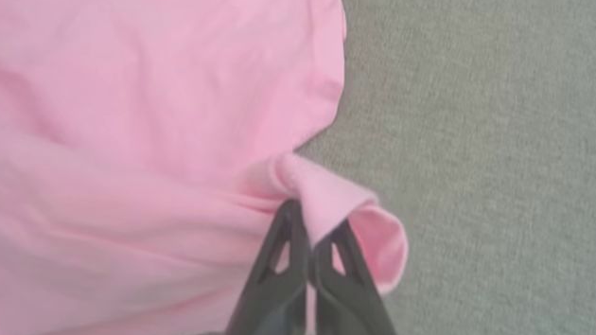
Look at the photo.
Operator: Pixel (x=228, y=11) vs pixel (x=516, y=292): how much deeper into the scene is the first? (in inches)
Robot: 2.1 inches
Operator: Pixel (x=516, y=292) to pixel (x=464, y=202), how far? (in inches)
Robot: 1.9 inches
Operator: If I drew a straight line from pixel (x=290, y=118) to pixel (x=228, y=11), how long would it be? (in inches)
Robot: 3.2 inches
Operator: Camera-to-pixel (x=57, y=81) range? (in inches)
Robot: 9.4 inches
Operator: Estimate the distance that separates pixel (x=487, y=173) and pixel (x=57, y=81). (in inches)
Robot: 8.9 inches
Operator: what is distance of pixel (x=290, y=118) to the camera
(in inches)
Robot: 9.4 inches
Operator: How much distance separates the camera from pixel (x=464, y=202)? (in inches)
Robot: 9.2 inches
